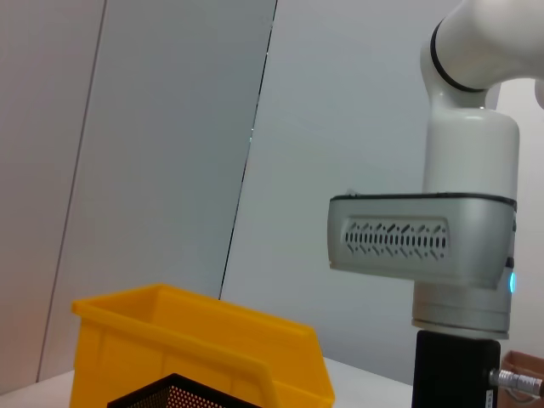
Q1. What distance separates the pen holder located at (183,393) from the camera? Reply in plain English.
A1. I'd estimate 14.2 in.

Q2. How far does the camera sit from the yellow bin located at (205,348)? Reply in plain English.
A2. 16.0 in.

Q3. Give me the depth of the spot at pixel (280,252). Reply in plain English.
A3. I'd say 36.4 in.

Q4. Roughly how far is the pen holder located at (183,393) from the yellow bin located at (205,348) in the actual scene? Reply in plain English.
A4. Straight line: 2.0 in.

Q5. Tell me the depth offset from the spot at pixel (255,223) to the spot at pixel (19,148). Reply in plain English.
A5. Around -18.0 in, I think.

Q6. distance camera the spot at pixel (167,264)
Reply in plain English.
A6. 29.4 in.

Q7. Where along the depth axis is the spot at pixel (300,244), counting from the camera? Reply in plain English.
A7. Roughly 36.2 in.

